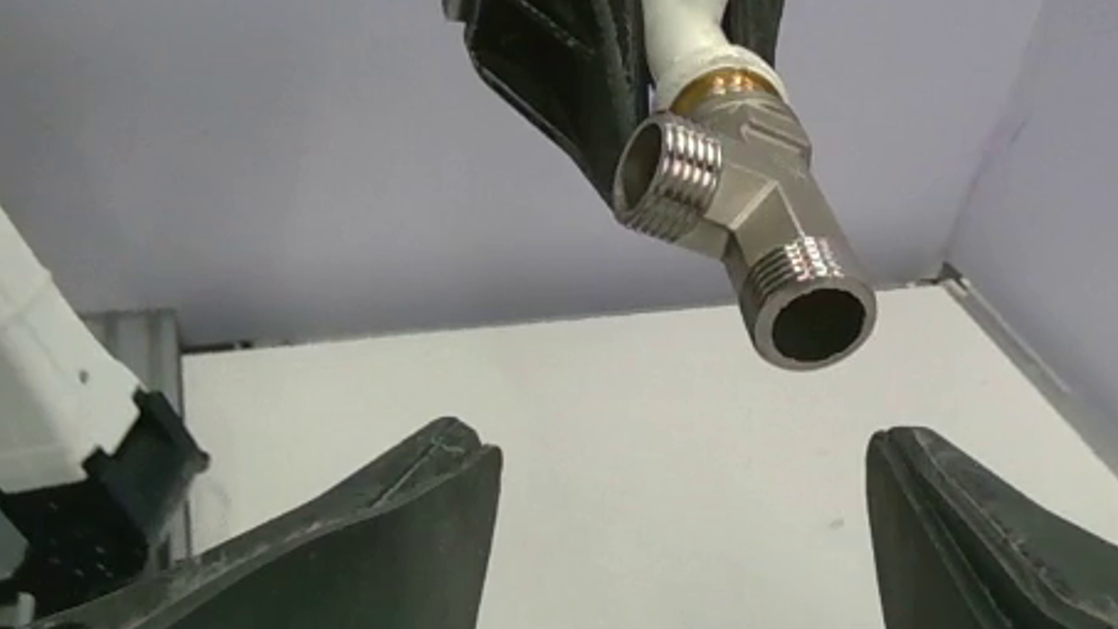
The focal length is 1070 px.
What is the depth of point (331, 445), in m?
0.747
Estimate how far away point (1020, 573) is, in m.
0.089
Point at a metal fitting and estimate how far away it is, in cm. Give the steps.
Location: (716, 191)
Opposite edges: (655, 116), (871, 322)
Apparent span = √((871 - 655)² + (322 - 116)²) = 298 px
Physical span ≈ 4.9 cm
Distance = focal length · physical span / apparent span = 1070 · 4.9 / 298 = 17.6 cm
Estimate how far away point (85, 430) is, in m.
0.502
